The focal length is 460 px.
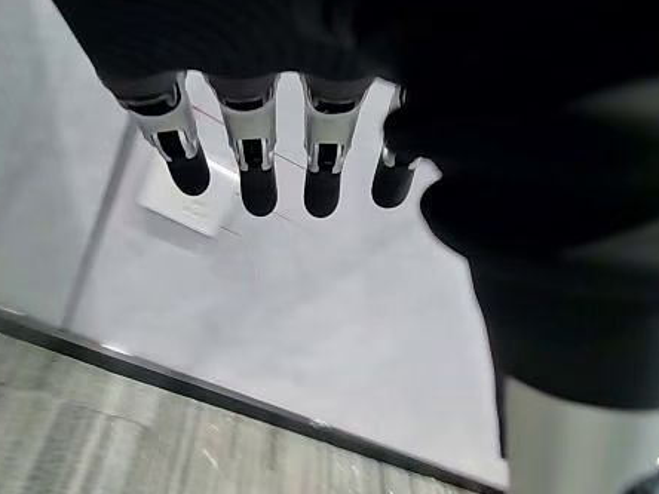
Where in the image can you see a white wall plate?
(187,203)

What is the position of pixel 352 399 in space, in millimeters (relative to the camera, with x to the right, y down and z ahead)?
(38, 253, 757)

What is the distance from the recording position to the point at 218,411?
774 mm

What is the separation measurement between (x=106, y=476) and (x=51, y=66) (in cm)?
51.0

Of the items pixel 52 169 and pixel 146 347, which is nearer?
pixel 52 169

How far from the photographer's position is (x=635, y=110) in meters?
0.049

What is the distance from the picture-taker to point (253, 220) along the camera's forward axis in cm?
54.0

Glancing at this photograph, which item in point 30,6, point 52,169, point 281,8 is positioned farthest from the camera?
point 52,169

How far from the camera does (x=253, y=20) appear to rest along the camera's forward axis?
7.1 centimetres

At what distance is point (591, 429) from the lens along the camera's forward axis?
6.7cm

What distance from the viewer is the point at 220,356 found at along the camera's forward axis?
0.709 m

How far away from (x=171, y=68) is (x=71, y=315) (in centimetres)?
70.2

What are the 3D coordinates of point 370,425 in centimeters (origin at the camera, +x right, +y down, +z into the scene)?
(7.1, 31.4, 80.6)

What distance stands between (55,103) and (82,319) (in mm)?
348

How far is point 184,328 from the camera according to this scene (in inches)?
26.44

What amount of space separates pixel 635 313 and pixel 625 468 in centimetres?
2.7

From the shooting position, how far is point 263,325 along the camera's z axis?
2.151 ft

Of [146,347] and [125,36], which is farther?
[146,347]
